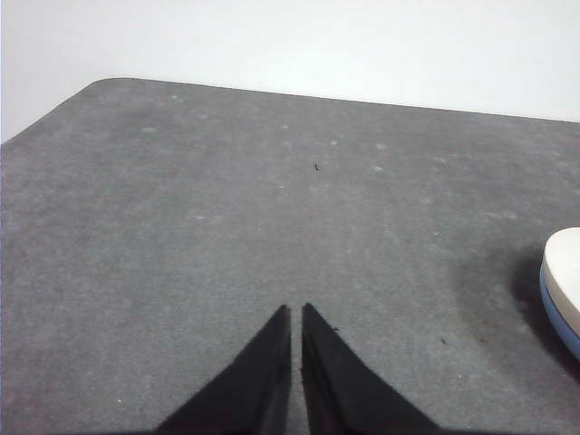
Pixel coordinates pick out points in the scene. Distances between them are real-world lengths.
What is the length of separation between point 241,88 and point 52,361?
22.21 inches

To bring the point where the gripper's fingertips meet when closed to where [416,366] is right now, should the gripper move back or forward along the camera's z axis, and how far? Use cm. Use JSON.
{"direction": "forward", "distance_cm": 13.6}

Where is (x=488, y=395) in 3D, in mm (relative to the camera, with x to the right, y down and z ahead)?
(114, 106, 247)

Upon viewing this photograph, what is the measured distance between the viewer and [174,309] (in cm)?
27.9

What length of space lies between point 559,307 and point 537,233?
6.50 inches

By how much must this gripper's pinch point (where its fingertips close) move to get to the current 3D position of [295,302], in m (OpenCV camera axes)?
(-0.002, 0.031, 0.172)

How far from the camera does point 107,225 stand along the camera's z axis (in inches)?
13.78

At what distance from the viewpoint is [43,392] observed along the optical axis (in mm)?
221

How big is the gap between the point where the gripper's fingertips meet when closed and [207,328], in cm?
16.2

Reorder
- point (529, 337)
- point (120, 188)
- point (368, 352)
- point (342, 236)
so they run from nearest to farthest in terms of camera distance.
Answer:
point (368, 352), point (529, 337), point (342, 236), point (120, 188)

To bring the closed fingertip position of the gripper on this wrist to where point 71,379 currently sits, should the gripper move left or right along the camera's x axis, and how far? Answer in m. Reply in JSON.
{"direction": "left", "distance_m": 0.126}

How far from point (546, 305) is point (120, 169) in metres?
0.403

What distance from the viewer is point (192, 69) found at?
686 millimetres

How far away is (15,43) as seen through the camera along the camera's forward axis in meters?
0.648

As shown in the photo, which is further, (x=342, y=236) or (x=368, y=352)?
(x=342, y=236)

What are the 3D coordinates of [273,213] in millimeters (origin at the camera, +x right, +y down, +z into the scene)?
(-22, -4, 392)

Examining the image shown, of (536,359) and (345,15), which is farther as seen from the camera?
(345,15)

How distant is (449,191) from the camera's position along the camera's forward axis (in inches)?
18.46

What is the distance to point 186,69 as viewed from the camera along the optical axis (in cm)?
68.5

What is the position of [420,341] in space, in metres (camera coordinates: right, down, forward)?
(0.083, 0.083, 0.277)

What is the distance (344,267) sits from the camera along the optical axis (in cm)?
33.4

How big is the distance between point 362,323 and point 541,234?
242 millimetres

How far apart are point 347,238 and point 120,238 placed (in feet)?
0.629

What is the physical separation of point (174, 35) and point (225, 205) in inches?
15.77

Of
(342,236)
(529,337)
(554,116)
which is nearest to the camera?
(529,337)

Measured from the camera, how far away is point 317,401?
91 mm

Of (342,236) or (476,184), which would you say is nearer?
(342,236)
